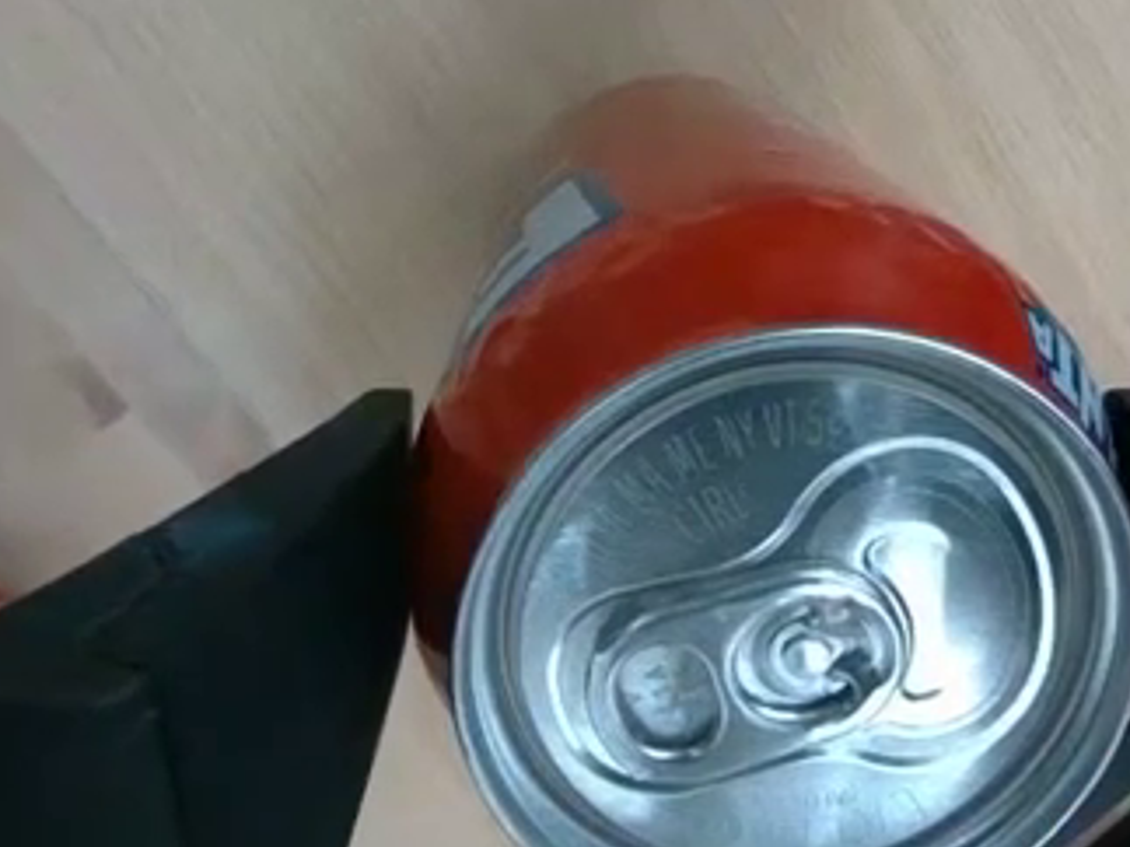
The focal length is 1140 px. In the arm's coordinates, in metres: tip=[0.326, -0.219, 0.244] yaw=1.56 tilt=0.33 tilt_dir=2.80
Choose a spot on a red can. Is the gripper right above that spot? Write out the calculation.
Red can: at (711, 229)
Going straight down, the gripper lands at: (803, 455)
Error right in the picture ≈ -0.010 m
Error up in the picture ≈ 0.022 m
Picture right, in the arm's axes = (cos(yaw), sin(yaw)) = (cos(1.56), sin(1.56)) = (0.011, 1.000)
Picture up, in the arm's axes = (-sin(yaw), cos(yaw)) = (-1.000, 0.011)
Move = error right * picture right + error up * picture up = -0.010 * (0.011, 1.000) + 0.022 * (-1.000, 0.011) = (-0.022, -0.010) m
Target = tip + move = (0.326, -0.219) + (-0.022, -0.010) = (0.304, -0.229) m
Length of the move = sqrt((-0.022)^2 + (-0.010)^2) = 0.024 m
Lined up (within 0.02 m)? 0.024 >= 0.02, so no
